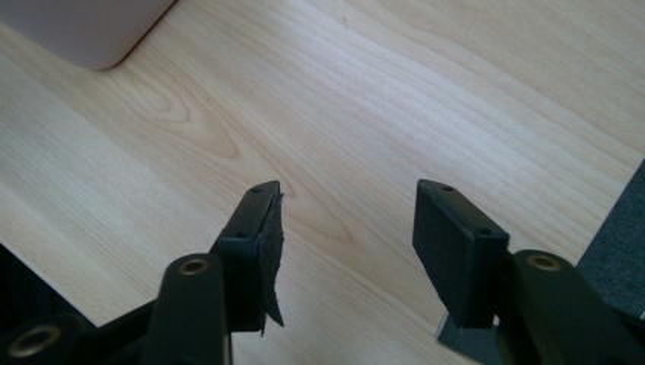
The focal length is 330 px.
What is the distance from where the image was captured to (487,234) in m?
0.071

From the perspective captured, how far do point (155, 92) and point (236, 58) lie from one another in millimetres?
51

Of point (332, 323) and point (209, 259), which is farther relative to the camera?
point (332, 323)

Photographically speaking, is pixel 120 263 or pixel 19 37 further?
pixel 19 37

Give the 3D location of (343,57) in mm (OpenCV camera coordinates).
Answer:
(12, -73, 192)

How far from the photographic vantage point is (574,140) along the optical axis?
181 mm

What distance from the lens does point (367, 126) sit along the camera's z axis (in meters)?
0.186

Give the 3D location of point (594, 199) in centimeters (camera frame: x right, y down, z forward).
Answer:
(14.6, 1.0, 17.6)

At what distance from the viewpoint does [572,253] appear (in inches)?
6.78

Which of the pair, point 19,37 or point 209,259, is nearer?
point 209,259

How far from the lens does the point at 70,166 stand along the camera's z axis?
18.7cm

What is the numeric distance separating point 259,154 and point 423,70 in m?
0.105

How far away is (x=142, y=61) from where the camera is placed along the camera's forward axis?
19.6 centimetres

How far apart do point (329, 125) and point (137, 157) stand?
11.0 cm

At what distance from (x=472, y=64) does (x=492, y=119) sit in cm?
3.4

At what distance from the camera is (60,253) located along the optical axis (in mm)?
181

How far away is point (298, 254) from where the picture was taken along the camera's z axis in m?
0.176

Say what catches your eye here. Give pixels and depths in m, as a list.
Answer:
- box (84, 31): 0.164 m
